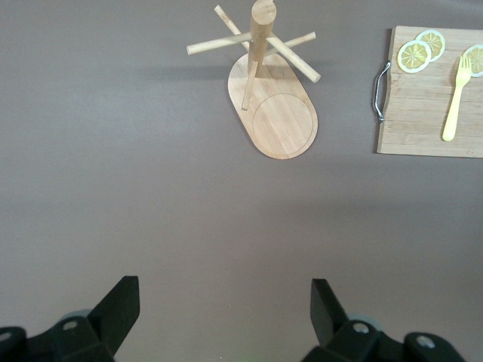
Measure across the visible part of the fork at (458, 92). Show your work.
True span ≈ 15.8 cm
Endpoints: (448, 140), (467, 57)
Apparent span = √((467 − 448)² + (140 − 57)²) = 85 px
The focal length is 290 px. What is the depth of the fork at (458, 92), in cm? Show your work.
Depth = focal length × true span ÷ apparent span = 290 × 15.8 ÷ 85 = 53.9 cm
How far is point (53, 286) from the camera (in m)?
0.645
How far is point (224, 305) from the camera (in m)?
0.658
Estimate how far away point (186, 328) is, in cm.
66.7
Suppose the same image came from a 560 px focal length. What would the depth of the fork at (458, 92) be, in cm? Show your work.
Depth = focal length × true span ÷ apparent span = 560 × 15.8 ÷ 85 = 104.1 cm
